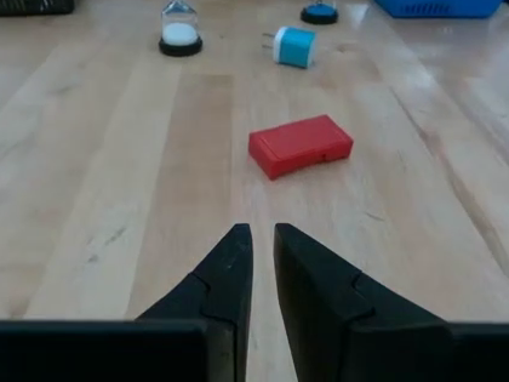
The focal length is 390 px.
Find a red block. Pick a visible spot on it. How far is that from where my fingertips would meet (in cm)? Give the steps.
Where the fingertips would meet: pixel (260, 236), depth: about 11.0 cm
Red block: pixel (310, 141), depth: about 25.7 cm
Forward = object depth - fingertip depth = 25.7 - 11.0 = 14.7 cm
Right of the fingertips: about 4.7 cm
Down from the fingertips: about -3.6 cm
Straight-line distance = sqrt(forward^2 + right^2 + down^2) = sqrt(14.7^2 + 4.7^2 + (-3.6)^2) = 15.8 cm
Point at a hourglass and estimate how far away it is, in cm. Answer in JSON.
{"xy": [319, 13], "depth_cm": 45.9}
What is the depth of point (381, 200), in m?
0.237
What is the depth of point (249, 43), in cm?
42.2
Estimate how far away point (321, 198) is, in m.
0.239
